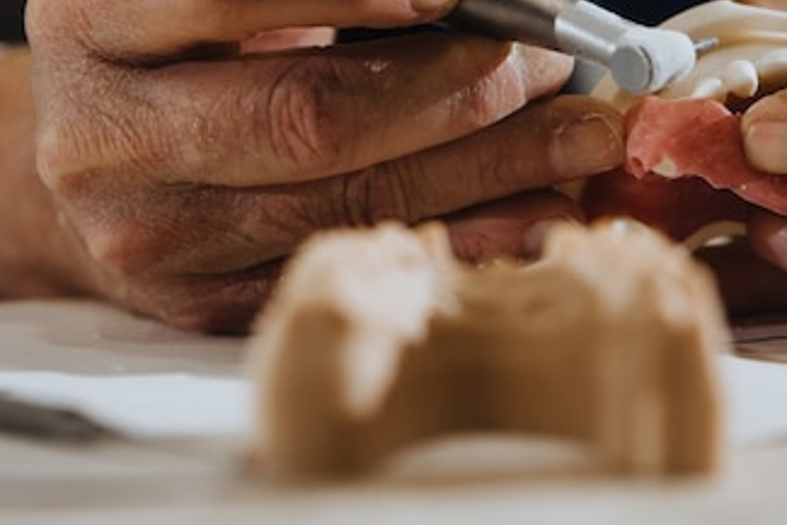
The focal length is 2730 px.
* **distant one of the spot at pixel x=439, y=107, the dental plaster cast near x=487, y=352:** spot at pixel x=439, y=107
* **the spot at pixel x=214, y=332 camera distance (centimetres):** 49.7
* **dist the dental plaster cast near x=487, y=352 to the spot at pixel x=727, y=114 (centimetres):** 9.3
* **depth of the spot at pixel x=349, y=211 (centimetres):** 48.0
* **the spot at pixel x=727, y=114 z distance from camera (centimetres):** 46.0
